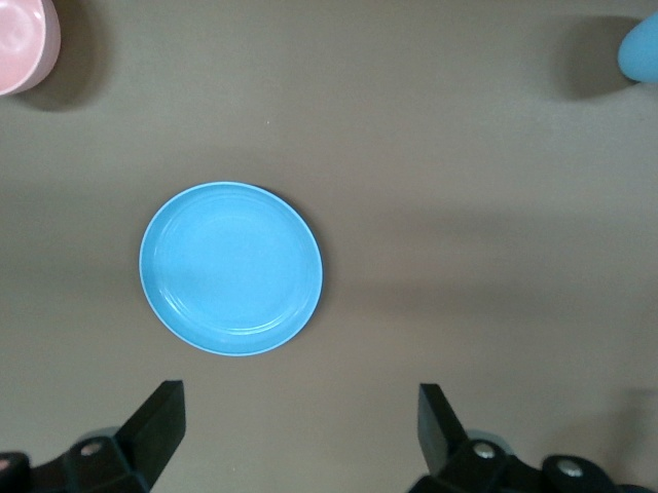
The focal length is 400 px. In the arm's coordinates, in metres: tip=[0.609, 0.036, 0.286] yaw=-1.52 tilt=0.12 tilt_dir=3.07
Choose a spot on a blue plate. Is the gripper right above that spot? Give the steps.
Blue plate: at (231, 264)
Spot straight below the gripper: (322, 241)
Error right in the picture ≈ -0.103 m
Error up in the picture ≈ -0.026 m
Picture right, in the arm's axes = (cos(yaw), sin(yaw)) = (cos(-1.52), sin(-1.52)) = (0.051, -0.999)
Picture up, in the arm's axes = (-sin(yaw), cos(yaw)) = (0.999, 0.051)
Move = error right × picture right + error up × picture up = -0.103 × (0.051, -0.999) + (-0.026) × (0.999, 0.051) = (-0.031, 0.102) m
Goal = tip + move = (0.609, 0.036) + (-0.031, 0.102) = (0.578, 0.138) m
Distance to move = √((-0.031)² + 0.102²) = 0.107 m
Lined up (within 0.02 m)? 0.107 ≥ 0.02, so no
